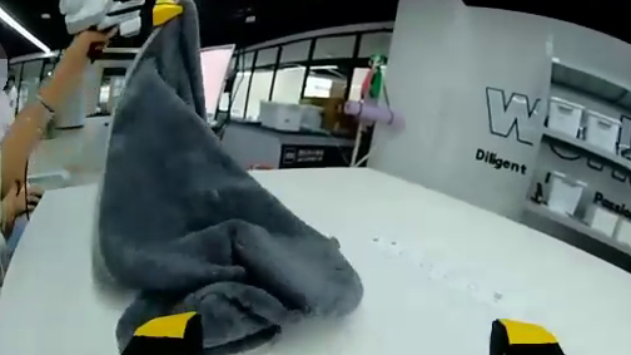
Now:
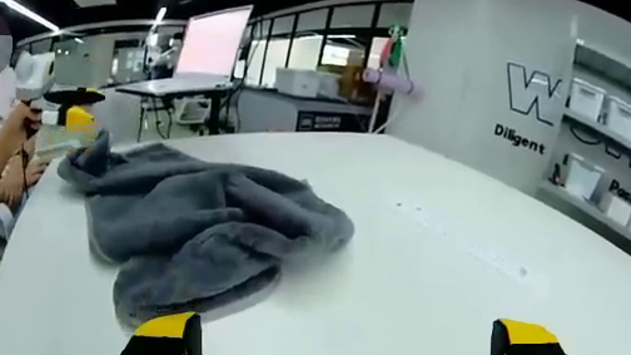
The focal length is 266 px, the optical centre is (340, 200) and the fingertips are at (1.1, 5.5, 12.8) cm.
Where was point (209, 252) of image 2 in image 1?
[209, 308]
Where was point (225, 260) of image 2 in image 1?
[224, 317]
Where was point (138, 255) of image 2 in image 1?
[141, 297]
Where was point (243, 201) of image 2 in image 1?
[249, 260]
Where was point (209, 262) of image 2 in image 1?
[209, 317]
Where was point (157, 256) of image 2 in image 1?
[159, 301]
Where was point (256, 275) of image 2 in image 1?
[252, 335]
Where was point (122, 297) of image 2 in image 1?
[124, 334]
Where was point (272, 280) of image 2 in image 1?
[270, 339]
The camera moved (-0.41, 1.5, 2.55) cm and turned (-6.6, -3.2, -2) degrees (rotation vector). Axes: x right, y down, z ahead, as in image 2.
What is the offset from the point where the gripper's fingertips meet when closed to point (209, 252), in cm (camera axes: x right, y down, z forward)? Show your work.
In image 1: (209, 308)
Lens distortion: too large to triangulate
Depth ≈ 19.1 cm
Right of the camera ≈ -10.5 cm
Down from the camera ≈ 4.1 cm
Offset = (right, down, depth) − fingertips = (-10.5, 4.1, 19.1) − (1.1, 5.5, 12.8) = (-11.6, -1.4, 6.3) cm
Would closing now pinch that exact spot? no
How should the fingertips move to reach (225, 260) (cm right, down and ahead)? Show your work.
In image 1: (224, 317)
Lens distortion: too large to triangulate
Depth ≈ 19.1 cm
Right of the camera ≈ -9.0 cm
Down from the camera ≈ 4.7 cm
Offset = (right, down, depth) − fingertips = (-9.0, 4.7, 19.1) − (1.1, 5.5, 12.8) = (-10.1, -0.8, 6.3) cm
Would closing now pinch that exact spot? no
